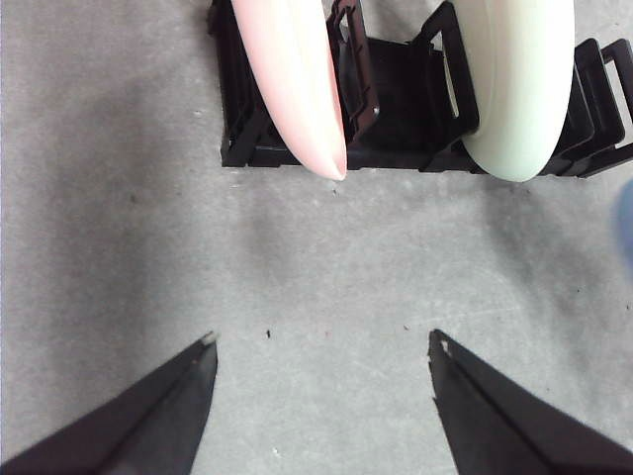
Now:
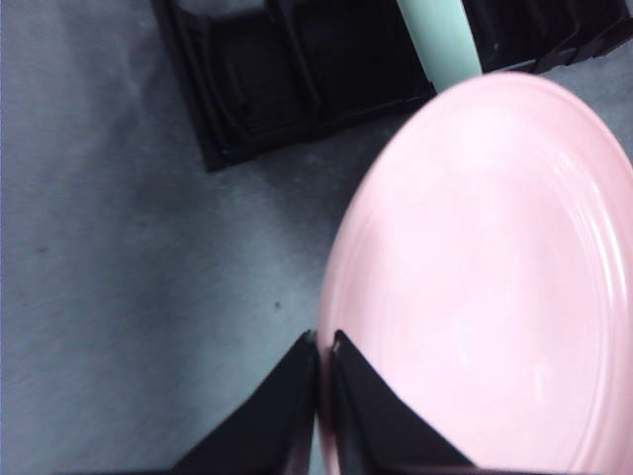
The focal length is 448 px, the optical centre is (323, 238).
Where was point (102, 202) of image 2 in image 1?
[91, 159]
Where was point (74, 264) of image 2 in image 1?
[30, 221]
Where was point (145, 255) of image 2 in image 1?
[126, 235]
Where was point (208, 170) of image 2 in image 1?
[223, 164]
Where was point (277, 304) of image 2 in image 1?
[268, 332]
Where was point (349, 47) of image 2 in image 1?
[388, 94]
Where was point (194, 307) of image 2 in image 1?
[168, 312]
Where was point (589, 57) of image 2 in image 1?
[575, 176]
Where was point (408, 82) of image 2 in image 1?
[442, 139]
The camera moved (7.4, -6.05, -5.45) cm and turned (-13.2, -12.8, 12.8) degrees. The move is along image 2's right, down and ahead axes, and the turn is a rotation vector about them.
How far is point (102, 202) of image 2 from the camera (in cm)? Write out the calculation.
In image 1: (91, 159)
Lens distortion: small
With the camera's turn undone = (91, 159) rotated by (13.2, 12.8, -12.8) degrees = (175, 101)
Parallax in y = 101 - 202 = -101 px
Pixels from centre = 101 - 238 = -137 px
Depth = (focal length · move down - pixels from centre · move ahead) / parallax = (448 · (-6.05) - (-137) · (-5.45)) / (-101) = (-2710.4 - 746.65) / (-101) = -3457.05 / (-101) = 34.2 cm
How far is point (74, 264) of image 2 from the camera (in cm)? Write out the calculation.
In image 1: (30, 221)
Lens distortion: small
With the camera's turn undone = (30, 221) rotated by (13.2, 12.8, -12.8) degrees = (144, 173)
Parallax in y = 173 - 264 = -91 px
Pixels from centre = 173 - 238 = -65 px
Depth = (focal length · move down - pixels from centre · move ahead) / parallax = (448 · (-6.05) - (-65) · (-5.45)) / (-91) = (-2710.4 - 354.25) / (-91) = -3064.65 / (-91) = 33.7 cm
